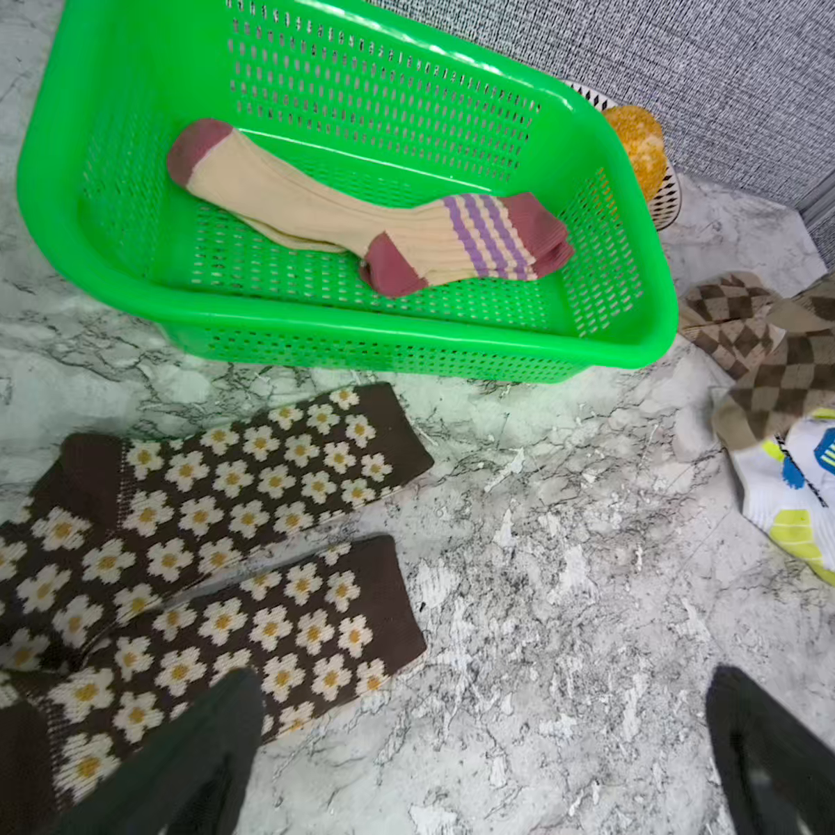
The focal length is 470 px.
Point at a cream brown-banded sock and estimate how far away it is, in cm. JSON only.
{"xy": [463, 236], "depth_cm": 38.9}
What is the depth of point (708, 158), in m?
0.678
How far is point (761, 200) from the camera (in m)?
0.696
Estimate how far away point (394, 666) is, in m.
0.261
